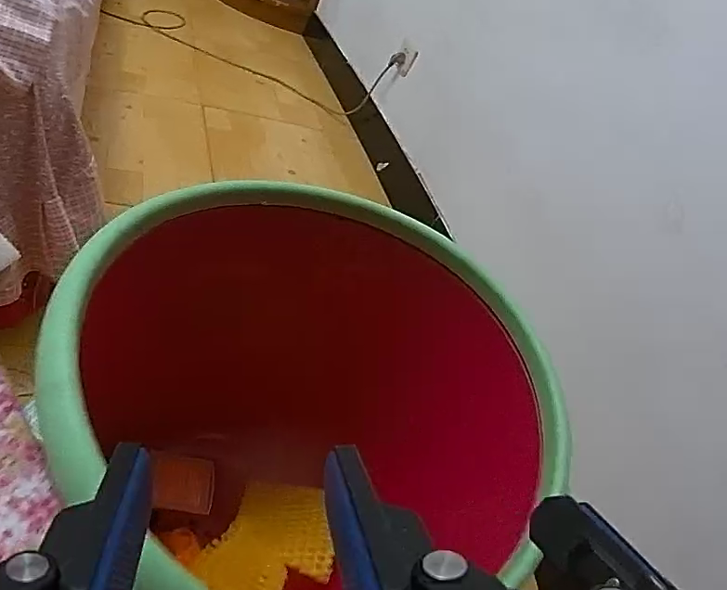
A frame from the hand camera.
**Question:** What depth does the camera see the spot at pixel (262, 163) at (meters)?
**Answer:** 1.392 m

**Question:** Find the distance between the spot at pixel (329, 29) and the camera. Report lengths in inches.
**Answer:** 77.9 in

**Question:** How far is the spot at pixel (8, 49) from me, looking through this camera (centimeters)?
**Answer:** 47.9 cm

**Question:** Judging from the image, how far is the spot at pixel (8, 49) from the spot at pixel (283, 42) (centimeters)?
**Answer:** 174.8 cm

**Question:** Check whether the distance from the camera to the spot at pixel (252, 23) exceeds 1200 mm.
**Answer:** yep

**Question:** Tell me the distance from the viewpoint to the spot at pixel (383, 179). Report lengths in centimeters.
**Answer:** 156.1 cm

